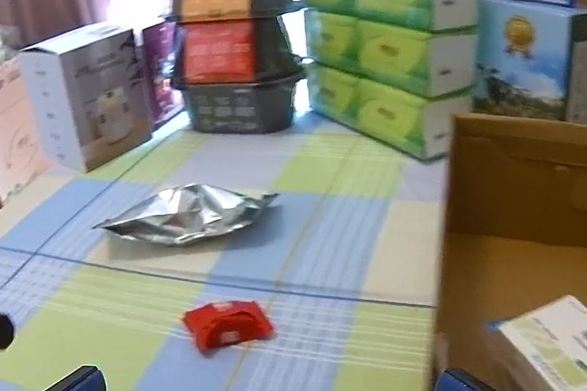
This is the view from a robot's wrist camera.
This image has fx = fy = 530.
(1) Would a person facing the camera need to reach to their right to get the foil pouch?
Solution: yes
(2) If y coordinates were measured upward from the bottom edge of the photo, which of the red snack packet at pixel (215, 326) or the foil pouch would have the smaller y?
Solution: the red snack packet
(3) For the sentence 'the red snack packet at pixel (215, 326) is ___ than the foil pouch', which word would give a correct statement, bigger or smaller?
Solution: smaller
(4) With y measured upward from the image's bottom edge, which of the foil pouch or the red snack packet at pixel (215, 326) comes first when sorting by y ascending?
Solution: the red snack packet
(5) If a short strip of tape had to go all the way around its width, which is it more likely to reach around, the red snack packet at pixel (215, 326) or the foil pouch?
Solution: the red snack packet
